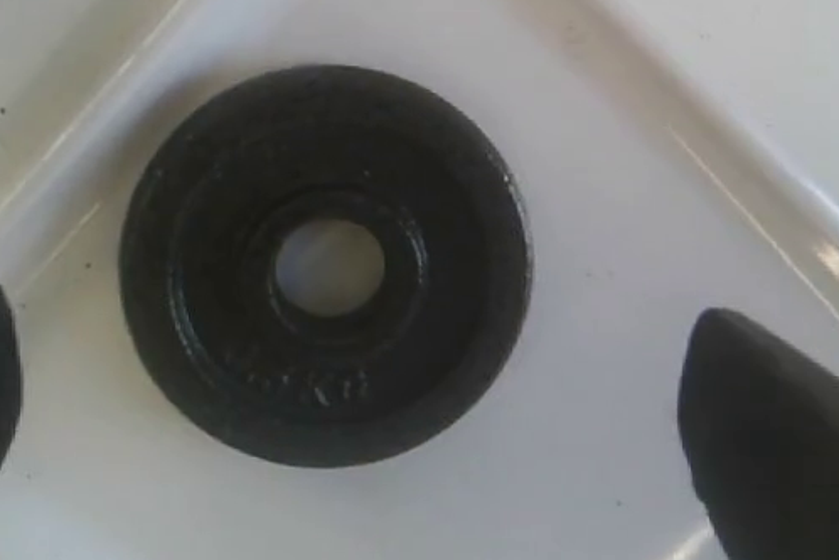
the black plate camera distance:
0.179 m.
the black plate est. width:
0.084 m.
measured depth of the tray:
0.186 m.
